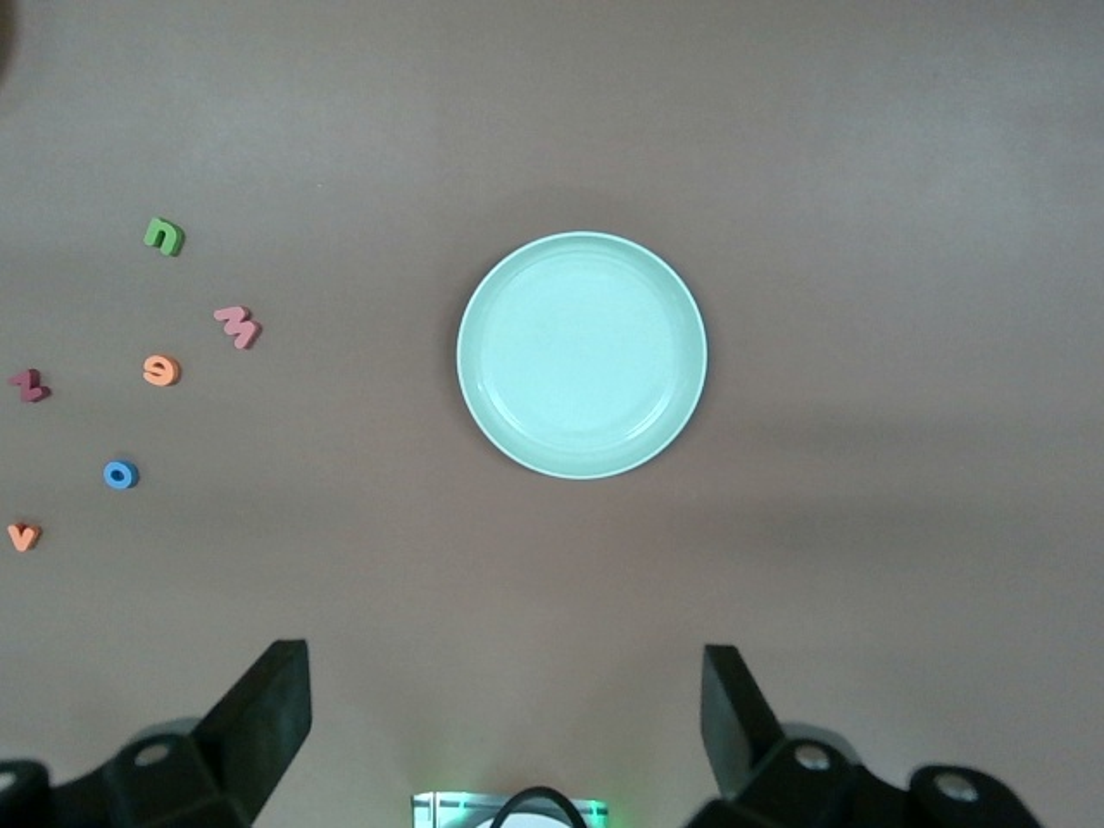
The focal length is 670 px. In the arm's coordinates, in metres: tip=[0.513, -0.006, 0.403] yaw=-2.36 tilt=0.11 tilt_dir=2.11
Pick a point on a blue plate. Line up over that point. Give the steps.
Blue plate: pixel (580, 349)
Going straight down, the gripper lands at: (550, 382)
Error right in the picture ≈ 0.025 m
Error up in the picture ≈ 0.028 m
Picture right, in the arm's axes = (cos(yaw), sin(yaw)) = (cos(-2.36), sin(-2.36)) = (-0.710, -0.704)
Picture up, in the arm's axes = (-sin(yaw), cos(yaw)) = (0.704, -0.710)
Move = error right · picture right + error up · picture up = 0.025 · (-0.710, -0.704) + 0.028 · (0.704, -0.710) = (0.002, -0.037) m
Target = tip + move = (0.513, -0.006) + (0.002, -0.037) = (0.515, -0.043) m
Distance to move = √(0.002² + (-0.037)²) = 0.037 m
Lined up already (within 0.02 m)? 0.037 ≥ 0.02, so no
